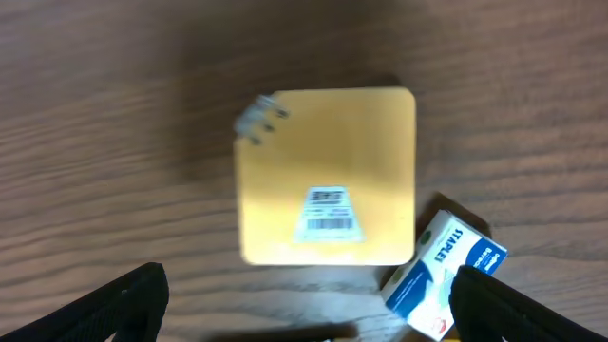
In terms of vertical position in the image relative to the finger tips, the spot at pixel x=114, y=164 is further up.
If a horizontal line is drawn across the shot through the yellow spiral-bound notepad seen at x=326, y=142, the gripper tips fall below it.
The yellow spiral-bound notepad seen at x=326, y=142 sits 6.3 cm from the gripper's fingertips.
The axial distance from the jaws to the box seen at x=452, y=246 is 3.7 cm.
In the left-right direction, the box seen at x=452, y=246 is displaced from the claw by 6.5 cm right.
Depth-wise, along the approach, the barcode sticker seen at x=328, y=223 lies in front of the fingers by 4.6 cm.
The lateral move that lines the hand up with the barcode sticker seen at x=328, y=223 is 1.1 cm right.
